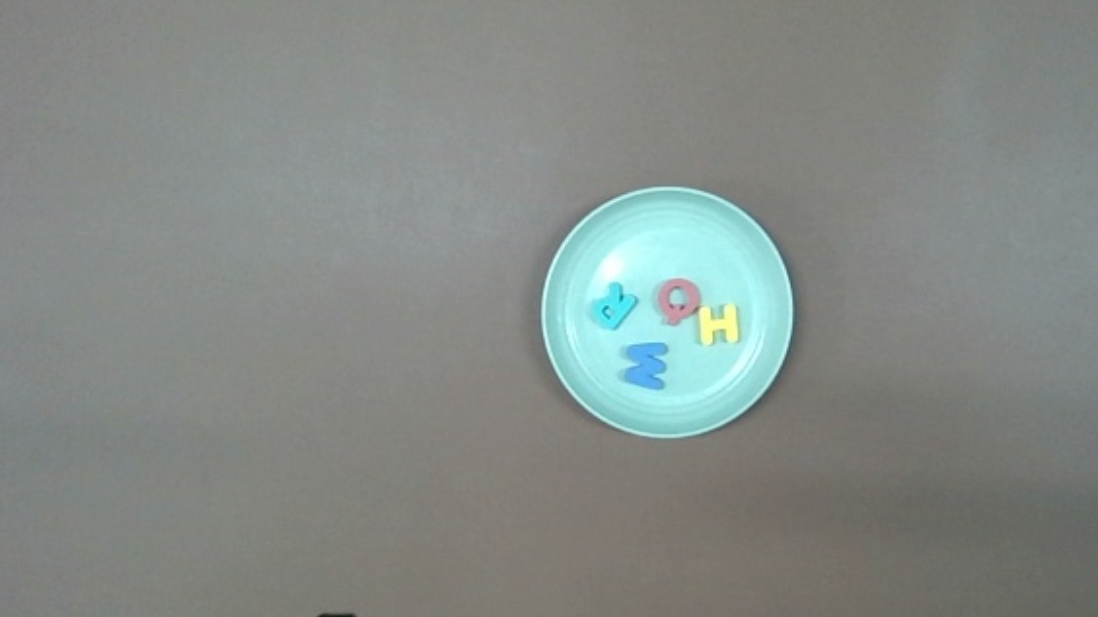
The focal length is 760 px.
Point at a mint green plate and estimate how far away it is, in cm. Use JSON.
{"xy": [670, 226], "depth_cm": 60.9}
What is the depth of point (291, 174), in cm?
62.1
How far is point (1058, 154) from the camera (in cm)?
60.2
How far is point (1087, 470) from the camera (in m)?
0.634
